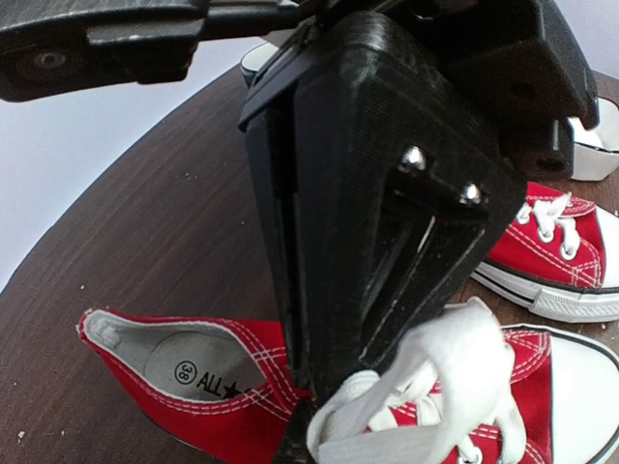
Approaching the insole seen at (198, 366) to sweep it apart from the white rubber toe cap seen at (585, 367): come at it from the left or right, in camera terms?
Right.
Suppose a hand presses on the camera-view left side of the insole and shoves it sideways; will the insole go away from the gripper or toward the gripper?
Toward the gripper.
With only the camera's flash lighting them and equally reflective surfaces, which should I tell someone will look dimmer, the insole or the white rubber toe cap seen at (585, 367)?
The insole.
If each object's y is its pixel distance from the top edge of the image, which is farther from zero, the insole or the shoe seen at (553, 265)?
The insole.
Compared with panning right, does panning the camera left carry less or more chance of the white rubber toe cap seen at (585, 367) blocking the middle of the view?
Less.
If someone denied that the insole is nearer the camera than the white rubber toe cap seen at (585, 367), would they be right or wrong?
Right.
